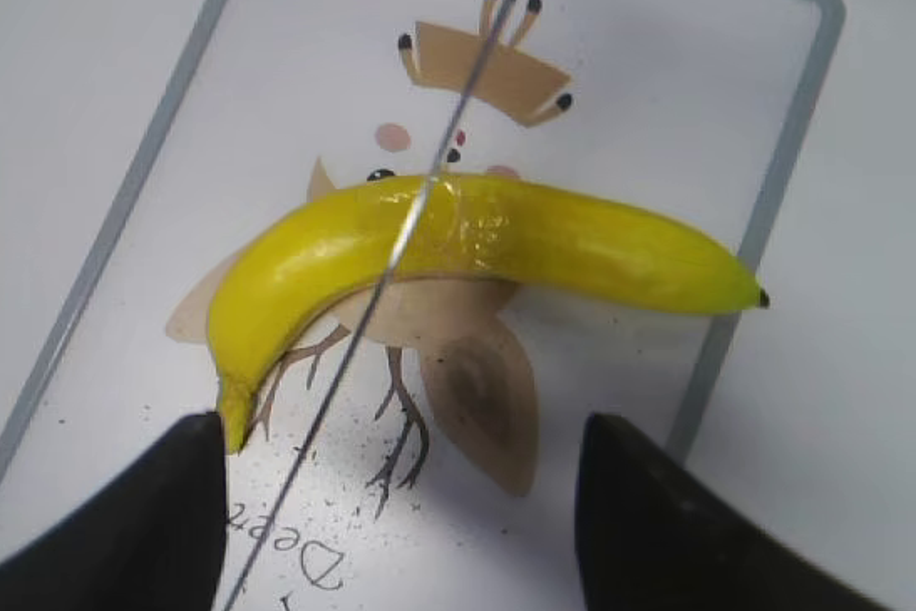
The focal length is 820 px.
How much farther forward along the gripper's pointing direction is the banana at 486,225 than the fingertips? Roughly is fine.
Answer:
About 15 cm, forward only.
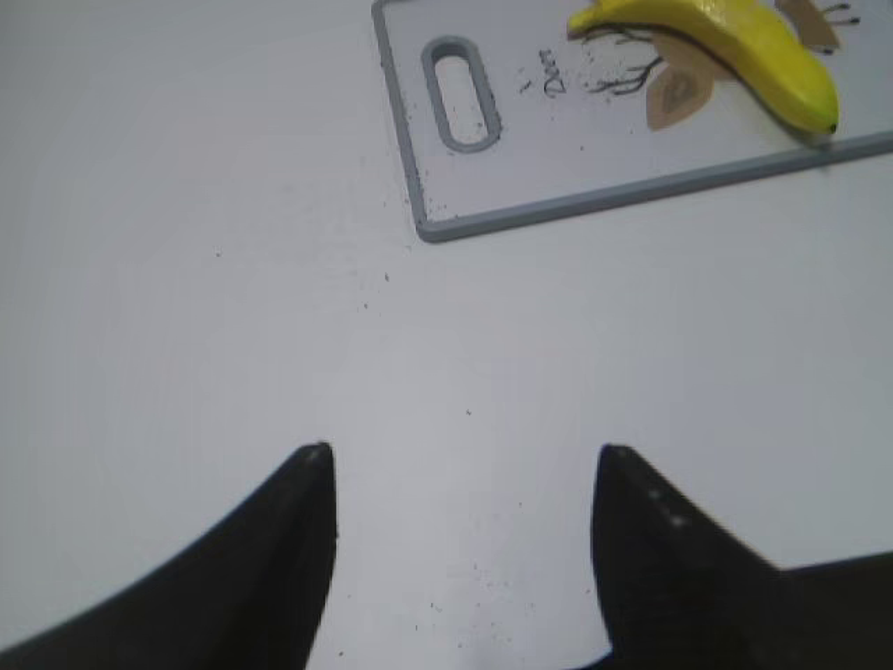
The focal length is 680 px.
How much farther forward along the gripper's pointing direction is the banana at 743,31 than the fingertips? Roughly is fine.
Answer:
About 37 cm, forward only.
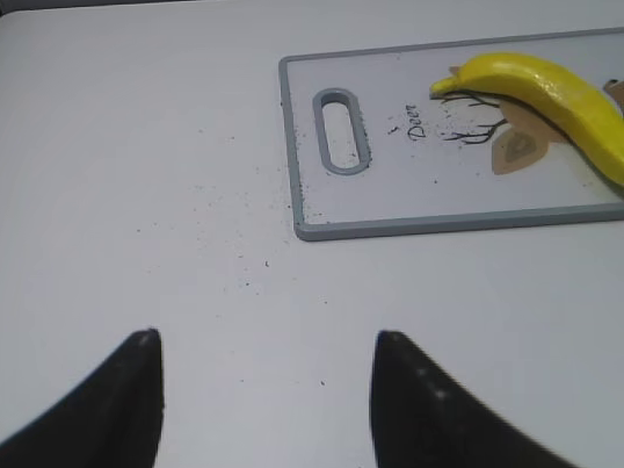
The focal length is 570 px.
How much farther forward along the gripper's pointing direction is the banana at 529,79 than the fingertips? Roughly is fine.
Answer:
About 39 cm, forward only.
